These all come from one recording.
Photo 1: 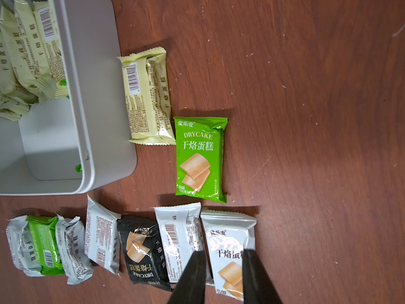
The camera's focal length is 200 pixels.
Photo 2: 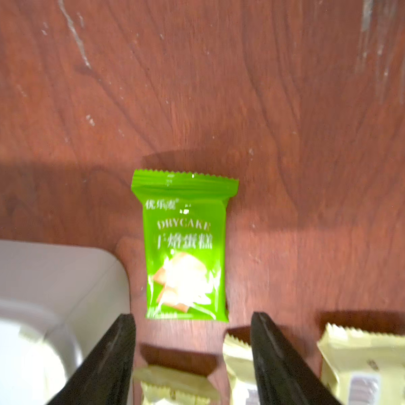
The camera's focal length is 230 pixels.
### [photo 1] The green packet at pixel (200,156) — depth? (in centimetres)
17.5cm.

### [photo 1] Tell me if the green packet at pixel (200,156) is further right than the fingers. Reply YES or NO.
NO.

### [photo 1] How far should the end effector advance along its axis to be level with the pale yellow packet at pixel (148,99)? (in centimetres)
11.7cm.

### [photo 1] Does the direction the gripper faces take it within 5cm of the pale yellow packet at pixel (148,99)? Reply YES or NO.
NO.

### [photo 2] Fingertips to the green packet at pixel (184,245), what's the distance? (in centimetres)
3.8cm.

